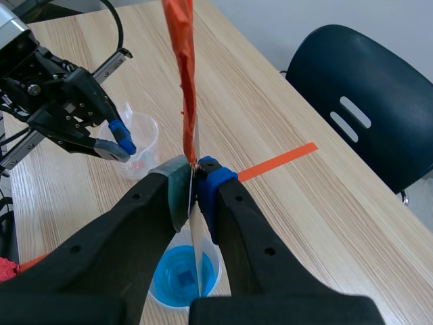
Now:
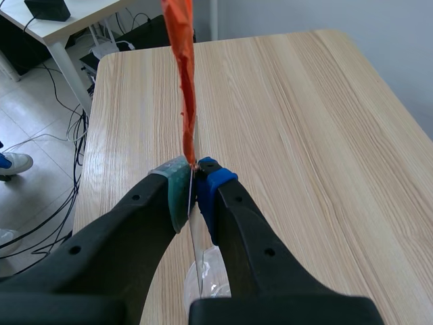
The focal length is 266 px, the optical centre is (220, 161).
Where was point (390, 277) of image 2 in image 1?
[240, 130]
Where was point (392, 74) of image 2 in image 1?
[251, 26]
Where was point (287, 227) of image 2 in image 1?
[174, 119]
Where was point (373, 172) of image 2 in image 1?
[228, 79]
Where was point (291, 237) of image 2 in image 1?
[178, 124]
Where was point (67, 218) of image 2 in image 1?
out of view
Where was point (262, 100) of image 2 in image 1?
[146, 49]
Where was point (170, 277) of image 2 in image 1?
[98, 164]
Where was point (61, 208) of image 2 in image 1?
out of view
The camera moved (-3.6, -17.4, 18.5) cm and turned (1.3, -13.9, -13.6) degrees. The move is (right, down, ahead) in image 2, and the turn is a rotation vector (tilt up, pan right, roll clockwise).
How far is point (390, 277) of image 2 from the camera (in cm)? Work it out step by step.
Match in image 1: (240, 130)
Lens distortion: small
Without the rotation = (240, 130) rotated by (-1.3, 13.9, 13.6) degrees = (313, 148)
Shift in y = 148 - 277 = -129 px
Pixels from centre = 148 - 161 = -13 px
Depth = (focal length × move down - pixels from centre × move ahead) / shift = (266 × (-17.4) - (-13) × 18.5) / (-129) = (-4628.4 - (-240.5)) / (-129) = -4387.9 / (-129) = 34.0 cm
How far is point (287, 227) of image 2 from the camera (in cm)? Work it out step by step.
Match in image 1: (174, 119)
Lens distortion: small
Without the rotation = (174, 119) rotated by (-1.3, 13.9, 13.6) degrees = (249, 124)
Shift in y = 124 - 227 = -103 px
Pixels from centre = 124 - 161 = -37 px
Depth = (focal length × move down - pixels from centre × move ahead) / shift = (266 × (-17.4) - (-37) × 18.5) / (-103) = (-4628.4 - (-684.5)) / (-103) = -3943.9 / (-103) = 38.3 cm
